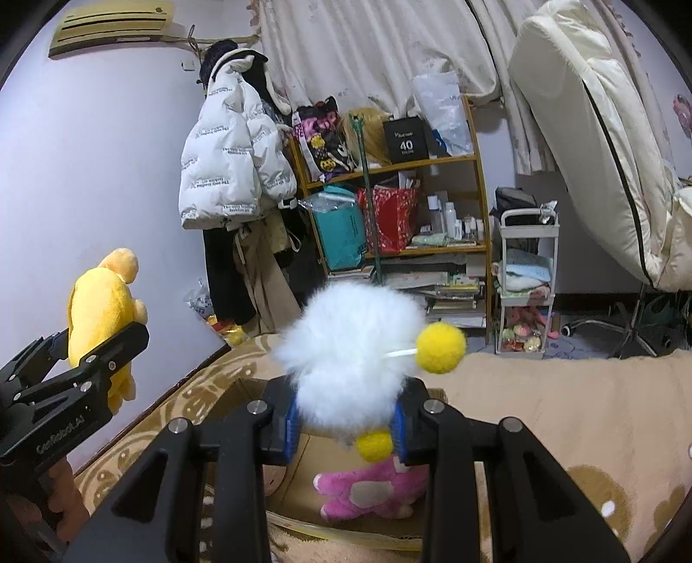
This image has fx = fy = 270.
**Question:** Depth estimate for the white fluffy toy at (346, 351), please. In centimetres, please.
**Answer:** 7.7cm

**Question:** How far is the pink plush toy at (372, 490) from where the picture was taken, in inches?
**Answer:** 7.7in

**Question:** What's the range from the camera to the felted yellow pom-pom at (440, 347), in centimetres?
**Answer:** 7.7cm

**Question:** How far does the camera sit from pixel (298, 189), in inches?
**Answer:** 40.2in

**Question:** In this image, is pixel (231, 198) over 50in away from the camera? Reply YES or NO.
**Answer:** NO

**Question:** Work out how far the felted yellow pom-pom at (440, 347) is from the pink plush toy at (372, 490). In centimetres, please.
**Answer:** 20.7cm

